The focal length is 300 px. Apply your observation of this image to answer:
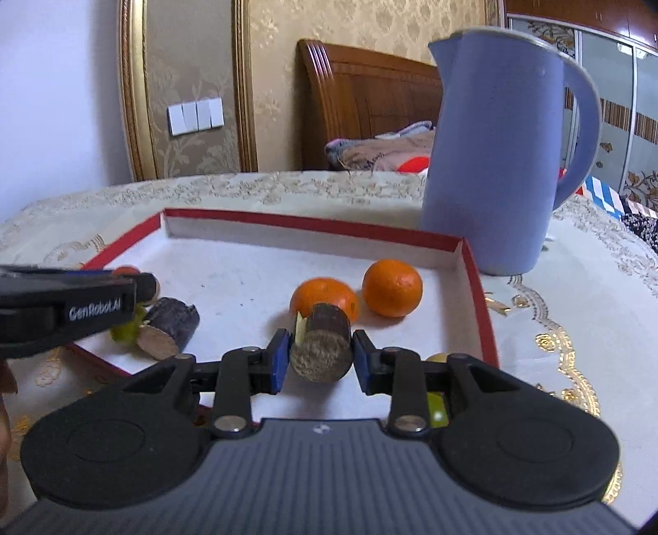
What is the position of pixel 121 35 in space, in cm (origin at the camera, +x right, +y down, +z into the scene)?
(-54.9, -62.1, 53.3)

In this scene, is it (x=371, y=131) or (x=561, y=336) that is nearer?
(x=561, y=336)

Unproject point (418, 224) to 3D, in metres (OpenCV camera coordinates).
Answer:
(0.119, -0.045, 0.361)

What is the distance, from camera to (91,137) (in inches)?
26.81

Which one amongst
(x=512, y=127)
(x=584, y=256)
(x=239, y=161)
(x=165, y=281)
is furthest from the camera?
(x=239, y=161)

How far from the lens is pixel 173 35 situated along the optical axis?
63.9 cm

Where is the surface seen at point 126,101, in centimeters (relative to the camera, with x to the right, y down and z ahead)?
(-53.8, -44.2, 64.0)

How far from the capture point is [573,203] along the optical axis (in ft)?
1.504

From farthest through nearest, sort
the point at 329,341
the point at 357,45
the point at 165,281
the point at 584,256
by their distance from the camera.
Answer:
the point at 357,45, the point at 584,256, the point at 165,281, the point at 329,341

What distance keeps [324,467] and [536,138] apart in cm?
29.1

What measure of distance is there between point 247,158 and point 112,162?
0.463m

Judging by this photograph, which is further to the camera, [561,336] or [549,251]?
[549,251]

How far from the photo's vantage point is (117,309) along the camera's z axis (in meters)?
0.126

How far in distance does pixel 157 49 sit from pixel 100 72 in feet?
0.642

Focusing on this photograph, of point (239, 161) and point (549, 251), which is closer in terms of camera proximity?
point (549, 251)

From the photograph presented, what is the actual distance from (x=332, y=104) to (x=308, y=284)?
105.6 centimetres

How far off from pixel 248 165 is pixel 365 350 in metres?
1.002

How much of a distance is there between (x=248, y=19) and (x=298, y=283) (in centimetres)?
96.3

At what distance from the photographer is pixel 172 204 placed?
42.6cm

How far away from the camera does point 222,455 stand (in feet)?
0.153

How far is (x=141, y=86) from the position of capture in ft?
2.116

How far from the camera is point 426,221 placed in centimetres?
32.0

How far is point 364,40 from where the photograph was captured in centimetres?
114.7
